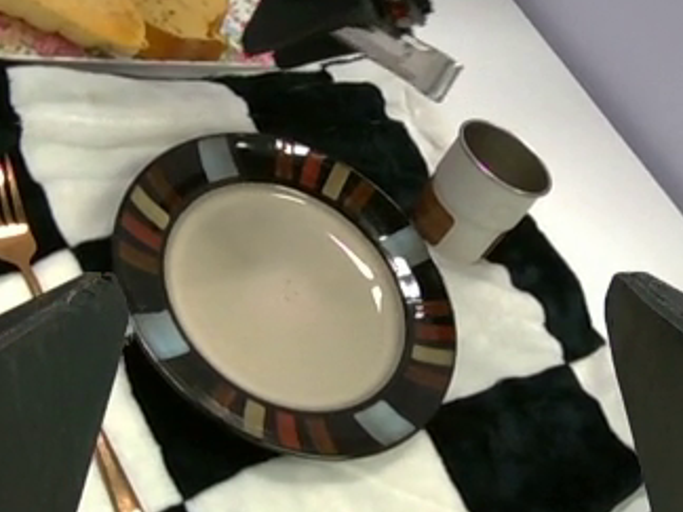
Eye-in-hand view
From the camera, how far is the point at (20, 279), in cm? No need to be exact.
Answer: roughly 42cm
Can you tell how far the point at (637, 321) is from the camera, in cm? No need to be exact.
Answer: roughly 13cm
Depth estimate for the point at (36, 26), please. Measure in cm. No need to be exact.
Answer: roughly 53cm
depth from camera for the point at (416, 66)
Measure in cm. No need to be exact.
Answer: roughly 45cm
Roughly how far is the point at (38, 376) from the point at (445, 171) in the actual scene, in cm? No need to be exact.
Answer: roughly 47cm
